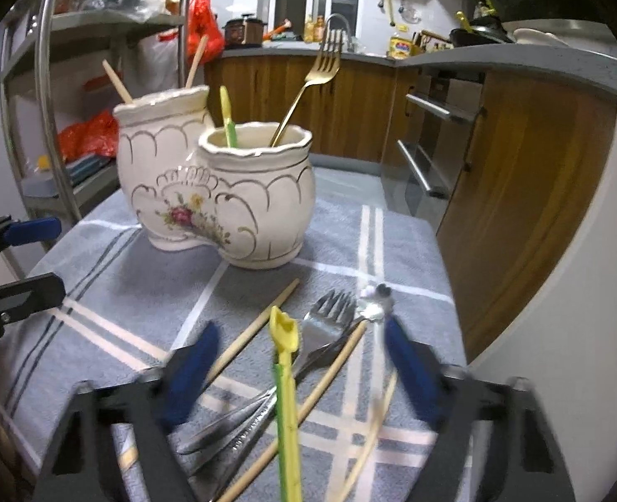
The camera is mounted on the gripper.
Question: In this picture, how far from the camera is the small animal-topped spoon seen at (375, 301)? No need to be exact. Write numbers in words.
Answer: seven inches

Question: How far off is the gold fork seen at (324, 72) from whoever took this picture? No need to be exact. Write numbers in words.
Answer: seven inches

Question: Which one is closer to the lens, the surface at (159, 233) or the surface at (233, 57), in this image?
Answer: the surface at (159, 233)

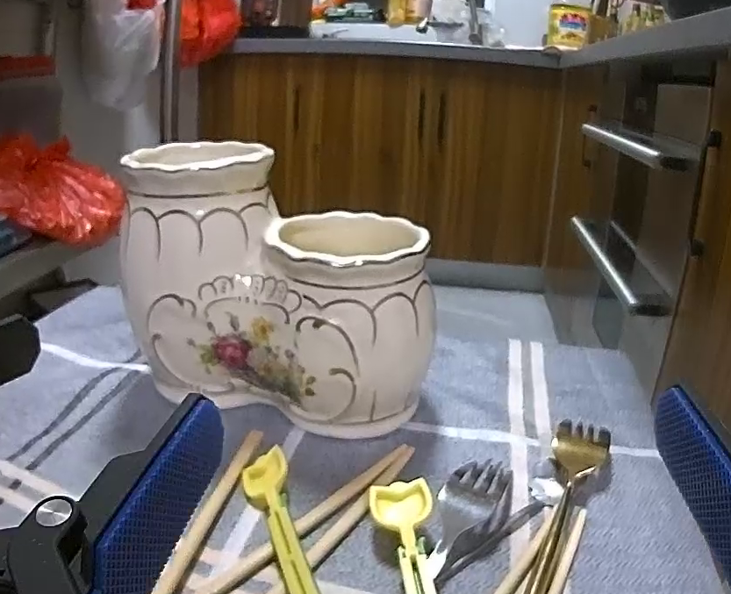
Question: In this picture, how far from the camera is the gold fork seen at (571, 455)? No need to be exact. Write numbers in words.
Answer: nine inches

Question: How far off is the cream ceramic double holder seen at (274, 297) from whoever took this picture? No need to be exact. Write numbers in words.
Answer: ten inches

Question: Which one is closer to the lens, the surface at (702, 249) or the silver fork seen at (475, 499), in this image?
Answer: the silver fork seen at (475, 499)

